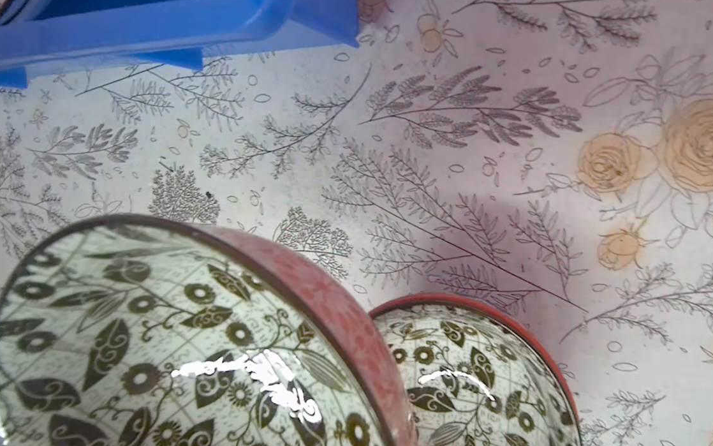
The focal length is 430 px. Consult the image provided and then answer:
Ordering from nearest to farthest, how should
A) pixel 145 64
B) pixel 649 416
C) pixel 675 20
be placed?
pixel 675 20, pixel 649 416, pixel 145 64

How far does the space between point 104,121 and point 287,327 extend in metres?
0.256

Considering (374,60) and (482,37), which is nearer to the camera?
(482,37)

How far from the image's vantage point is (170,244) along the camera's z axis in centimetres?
10.6

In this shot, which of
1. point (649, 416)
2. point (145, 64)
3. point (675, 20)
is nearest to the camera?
point (675, 20)

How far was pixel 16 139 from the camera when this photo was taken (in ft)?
1.200

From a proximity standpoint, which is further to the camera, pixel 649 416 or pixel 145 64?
pixel 145 64

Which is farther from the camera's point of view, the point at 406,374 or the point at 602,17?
the point at 406,374

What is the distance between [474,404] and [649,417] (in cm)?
9.1

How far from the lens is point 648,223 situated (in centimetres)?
19.0

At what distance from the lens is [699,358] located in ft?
0.617

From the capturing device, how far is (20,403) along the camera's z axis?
12.4 cm

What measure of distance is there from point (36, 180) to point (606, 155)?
40.0cm

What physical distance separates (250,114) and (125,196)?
12.1cm

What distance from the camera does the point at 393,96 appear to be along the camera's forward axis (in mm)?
234

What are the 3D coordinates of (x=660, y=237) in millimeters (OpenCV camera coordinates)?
(145, 6, 188)

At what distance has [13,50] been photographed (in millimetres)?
198

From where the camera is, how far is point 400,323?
19.8cm

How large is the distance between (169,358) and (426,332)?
0.385ft

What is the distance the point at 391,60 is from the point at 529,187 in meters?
0.095

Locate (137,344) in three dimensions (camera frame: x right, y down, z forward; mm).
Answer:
(-64, 34, 135)

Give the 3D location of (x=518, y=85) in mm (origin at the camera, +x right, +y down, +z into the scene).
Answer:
(80, -63, 206)

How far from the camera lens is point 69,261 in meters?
0.108
